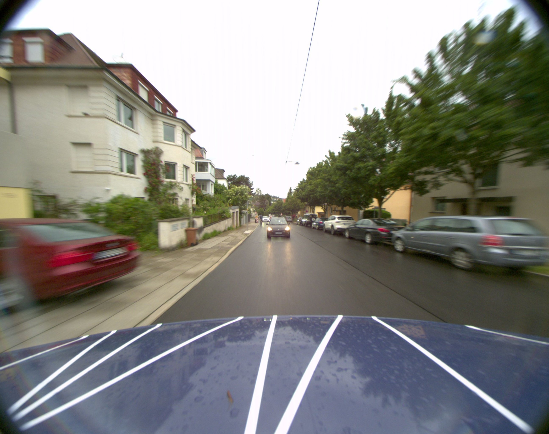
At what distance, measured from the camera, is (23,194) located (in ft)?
19.8

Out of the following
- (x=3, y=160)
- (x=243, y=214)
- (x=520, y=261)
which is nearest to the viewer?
(x=520, y=261)

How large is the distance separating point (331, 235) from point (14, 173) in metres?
16.7

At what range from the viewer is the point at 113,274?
11.8 ft

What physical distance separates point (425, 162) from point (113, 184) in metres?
16.2

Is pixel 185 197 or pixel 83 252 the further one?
pixel 185 197

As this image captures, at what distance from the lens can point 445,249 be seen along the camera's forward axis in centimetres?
605

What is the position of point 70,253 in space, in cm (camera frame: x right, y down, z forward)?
(-338, 56, 318)

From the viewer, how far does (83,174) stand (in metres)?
10.8

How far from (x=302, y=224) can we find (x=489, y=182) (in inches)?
906

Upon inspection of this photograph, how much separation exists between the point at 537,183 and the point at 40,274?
16.4 meters

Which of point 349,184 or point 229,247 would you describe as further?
point 349,184

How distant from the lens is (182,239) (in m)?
9.20

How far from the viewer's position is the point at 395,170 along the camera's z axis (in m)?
9.26

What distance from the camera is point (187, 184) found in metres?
17.8

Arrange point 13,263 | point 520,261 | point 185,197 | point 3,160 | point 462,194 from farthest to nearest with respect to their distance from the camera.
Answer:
point 185,197, point 462,194, point 3,160, point 520,261, point 13,263

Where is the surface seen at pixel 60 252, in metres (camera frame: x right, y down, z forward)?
(-3.49, 0.55, 3.13)

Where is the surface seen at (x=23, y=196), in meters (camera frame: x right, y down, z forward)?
(-7.89, -0.70, 6.04)

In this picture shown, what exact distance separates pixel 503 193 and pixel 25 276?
17.0 meters

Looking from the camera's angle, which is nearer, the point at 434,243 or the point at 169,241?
the point at 434,243

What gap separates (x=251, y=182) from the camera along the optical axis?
59.2m

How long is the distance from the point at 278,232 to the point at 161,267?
8.06 metres

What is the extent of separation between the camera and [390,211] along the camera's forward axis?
85.0 feet
